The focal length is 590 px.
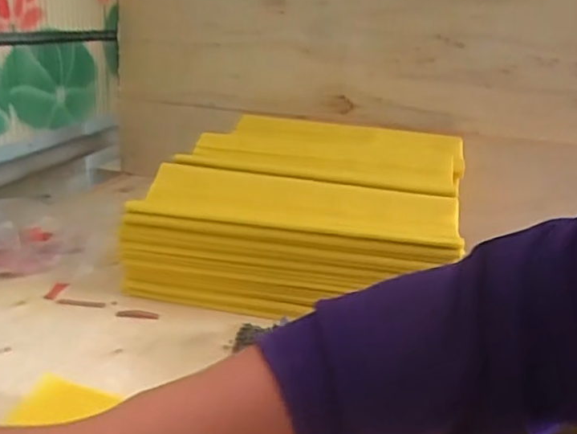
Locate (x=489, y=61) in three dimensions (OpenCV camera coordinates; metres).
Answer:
(0.334, -0.258, 0.973)

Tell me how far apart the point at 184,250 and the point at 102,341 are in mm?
129

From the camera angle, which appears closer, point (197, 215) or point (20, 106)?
point (197, 215)

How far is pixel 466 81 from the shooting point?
38.70 inches

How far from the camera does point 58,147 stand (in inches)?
43.87

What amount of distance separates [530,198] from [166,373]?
763 millimetres

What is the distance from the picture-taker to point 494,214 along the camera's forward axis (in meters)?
1.058

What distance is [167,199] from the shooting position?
0.662 m

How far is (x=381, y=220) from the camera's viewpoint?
0.663 m

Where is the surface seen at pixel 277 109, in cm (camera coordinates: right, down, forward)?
(-2.2, -20.8, 114.2)

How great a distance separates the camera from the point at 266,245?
63.2 cm

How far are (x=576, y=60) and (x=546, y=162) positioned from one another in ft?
0.573

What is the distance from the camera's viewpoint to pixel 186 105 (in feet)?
3.607

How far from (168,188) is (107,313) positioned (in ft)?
0.515

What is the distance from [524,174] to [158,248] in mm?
679

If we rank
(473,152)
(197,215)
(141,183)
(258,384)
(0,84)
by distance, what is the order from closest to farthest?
1. (258,384)
2. (197,215)
3. (0,84)
4. (473,152)
5. (141,183)

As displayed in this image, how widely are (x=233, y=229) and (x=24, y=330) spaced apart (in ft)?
0.794

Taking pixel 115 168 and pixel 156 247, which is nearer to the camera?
pixel 156 247

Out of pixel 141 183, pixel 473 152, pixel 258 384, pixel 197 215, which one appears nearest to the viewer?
pixel 258 384

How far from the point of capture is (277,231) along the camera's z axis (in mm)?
624

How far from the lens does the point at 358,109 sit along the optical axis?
105.1 centimetres

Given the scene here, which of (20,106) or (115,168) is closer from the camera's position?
(20,106)

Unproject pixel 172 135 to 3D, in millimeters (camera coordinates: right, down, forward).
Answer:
(-233, -163, 1179)
